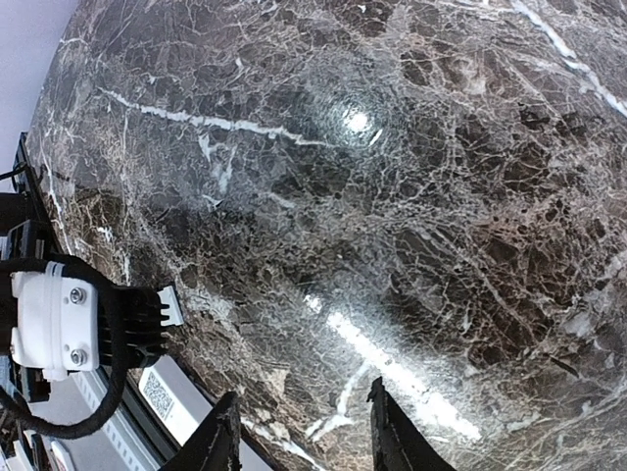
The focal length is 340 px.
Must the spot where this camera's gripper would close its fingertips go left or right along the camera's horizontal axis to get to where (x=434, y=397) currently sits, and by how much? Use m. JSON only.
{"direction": "right", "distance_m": 0.059}

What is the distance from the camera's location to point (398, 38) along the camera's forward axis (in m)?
0.14

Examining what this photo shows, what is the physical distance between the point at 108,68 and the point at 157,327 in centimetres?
28.9

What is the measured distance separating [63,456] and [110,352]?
50.7cm

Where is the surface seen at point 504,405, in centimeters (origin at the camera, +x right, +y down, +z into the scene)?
(8.8, 7.4, 11.6)

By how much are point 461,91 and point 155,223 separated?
20.6 centimetres

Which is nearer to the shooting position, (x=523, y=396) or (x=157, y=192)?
(x=523, y=396)

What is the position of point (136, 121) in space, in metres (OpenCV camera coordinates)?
(-0.135, -0.093, 0.237)

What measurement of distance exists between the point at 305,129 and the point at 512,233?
0.11m

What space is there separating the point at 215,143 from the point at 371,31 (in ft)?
0.36

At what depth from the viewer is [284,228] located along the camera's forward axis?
0.555 feet

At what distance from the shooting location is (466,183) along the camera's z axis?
12.7 cm

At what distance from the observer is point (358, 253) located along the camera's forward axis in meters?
0.15

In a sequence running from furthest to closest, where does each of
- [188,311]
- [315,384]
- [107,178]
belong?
[107,178], [188,311], [315,384]

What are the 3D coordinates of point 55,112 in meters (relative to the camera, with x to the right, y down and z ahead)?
(-0.339, -0.169, 0.349)

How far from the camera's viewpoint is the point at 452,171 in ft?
0.42

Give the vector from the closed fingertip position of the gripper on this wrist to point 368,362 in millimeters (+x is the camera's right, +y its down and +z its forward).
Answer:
(30, 7, 54)

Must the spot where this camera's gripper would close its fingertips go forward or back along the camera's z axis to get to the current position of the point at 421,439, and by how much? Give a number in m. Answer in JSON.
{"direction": "back", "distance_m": 0.029}

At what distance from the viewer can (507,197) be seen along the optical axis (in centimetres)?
11.8

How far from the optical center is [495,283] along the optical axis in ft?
0.40

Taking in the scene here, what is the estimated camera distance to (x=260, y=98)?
0.18 metres

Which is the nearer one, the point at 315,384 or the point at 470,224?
the point at 470,224

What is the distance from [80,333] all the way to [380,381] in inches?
5.24

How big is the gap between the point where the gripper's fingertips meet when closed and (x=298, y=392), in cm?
8.0

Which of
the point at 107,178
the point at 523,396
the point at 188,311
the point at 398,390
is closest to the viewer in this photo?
the point at 523,396

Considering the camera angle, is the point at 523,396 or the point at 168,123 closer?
the point at 523,396

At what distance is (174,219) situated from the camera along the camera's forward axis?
8.31 inches
